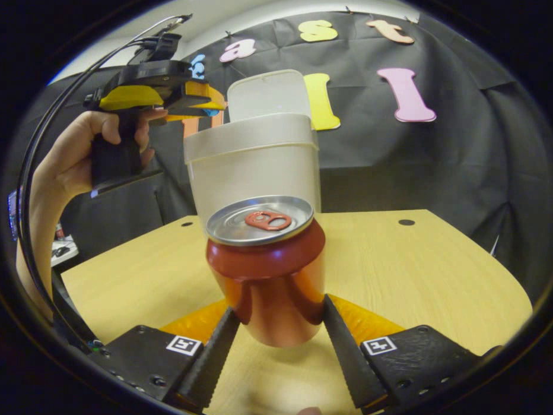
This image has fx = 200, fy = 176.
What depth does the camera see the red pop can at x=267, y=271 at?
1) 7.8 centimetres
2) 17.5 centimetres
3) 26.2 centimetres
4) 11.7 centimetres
1
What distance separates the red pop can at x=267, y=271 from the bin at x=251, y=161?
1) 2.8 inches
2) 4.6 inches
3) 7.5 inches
3
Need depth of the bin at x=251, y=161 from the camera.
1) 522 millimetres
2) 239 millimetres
2
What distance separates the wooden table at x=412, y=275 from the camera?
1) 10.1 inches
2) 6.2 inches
1
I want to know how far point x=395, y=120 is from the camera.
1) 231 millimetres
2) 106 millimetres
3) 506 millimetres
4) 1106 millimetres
3
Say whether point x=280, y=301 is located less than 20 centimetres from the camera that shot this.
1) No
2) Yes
2
